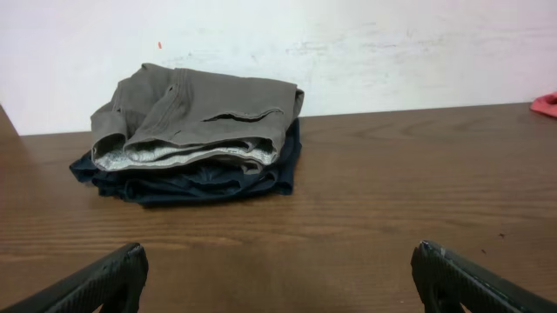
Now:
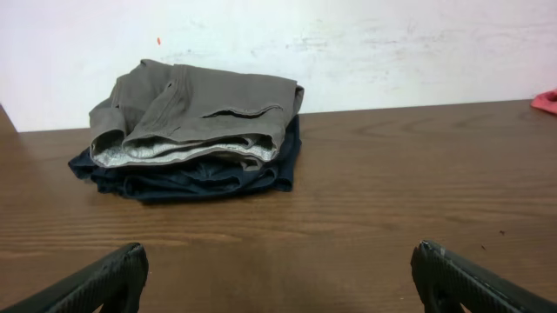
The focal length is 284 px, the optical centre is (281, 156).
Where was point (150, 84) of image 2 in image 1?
[151, 88]
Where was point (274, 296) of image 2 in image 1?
[275, 299]
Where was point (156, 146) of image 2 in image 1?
[157, 150]
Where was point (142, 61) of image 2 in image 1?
[143, 65]
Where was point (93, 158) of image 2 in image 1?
[94, 162]
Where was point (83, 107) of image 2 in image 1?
[83, 110]
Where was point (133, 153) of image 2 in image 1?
[134, 157]
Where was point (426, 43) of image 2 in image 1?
[426, 46]
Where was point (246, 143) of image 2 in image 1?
[247, 147]
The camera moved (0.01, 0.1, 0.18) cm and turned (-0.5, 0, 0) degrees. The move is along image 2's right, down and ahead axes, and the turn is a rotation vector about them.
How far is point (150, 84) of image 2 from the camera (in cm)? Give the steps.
In image 1: (151, 88)
Lens distortion: small
Without the rotation = (151, 88) rotated by (0.5, 0, 0) degrees = (151, 85)
Disparity in x = 151 - 150 = 1 px, too small to triangulate
Depth ≈ 43.0 cm
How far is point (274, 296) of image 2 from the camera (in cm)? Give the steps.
In image 1: (275, 299)
Lens distortion: small
Without the rotation = (275, 299) rotated by (0.5, 0, 0) degrees = (275, 296)
Disparity in x = 275 - 274 = 1 px, too small to triangulate
Depth ≈ 26.3 cm
